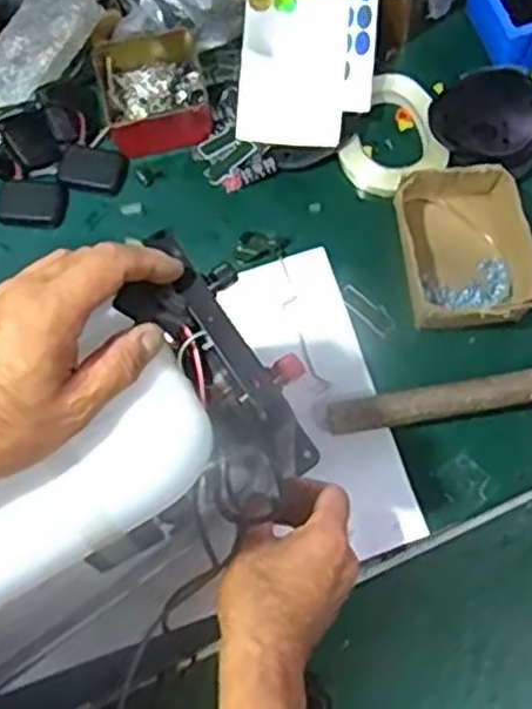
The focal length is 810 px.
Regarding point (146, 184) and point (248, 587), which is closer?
point (248, 587)

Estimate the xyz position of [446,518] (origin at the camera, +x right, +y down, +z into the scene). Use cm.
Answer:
(15.1, 13.5, 68.1)

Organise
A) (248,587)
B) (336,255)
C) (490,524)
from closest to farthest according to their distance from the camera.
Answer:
(248,587) → (336,255) → (490,524)

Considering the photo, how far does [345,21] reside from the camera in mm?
754

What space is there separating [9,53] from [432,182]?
420 millimetres

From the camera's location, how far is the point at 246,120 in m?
0.769

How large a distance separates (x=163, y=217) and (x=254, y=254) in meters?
0.094

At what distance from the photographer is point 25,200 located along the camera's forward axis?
0.773m

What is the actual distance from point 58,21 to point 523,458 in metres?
0.579

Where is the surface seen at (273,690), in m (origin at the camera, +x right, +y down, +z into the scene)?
(0.005, 0.187, 0.478)

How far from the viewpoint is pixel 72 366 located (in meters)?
0.414

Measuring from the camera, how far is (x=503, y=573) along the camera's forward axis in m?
1.357

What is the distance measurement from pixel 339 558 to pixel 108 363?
0.212 meters

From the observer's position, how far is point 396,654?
1.344 m

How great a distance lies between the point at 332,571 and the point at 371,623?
884mm

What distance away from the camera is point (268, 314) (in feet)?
2.401

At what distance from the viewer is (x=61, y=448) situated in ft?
1.409

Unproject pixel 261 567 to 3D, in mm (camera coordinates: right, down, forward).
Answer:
(-2, 134, 535)

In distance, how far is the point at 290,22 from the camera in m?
0.761

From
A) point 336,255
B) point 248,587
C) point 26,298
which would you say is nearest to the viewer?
point 26,298

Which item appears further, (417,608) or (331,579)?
(417,608)

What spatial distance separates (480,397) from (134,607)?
319 mm
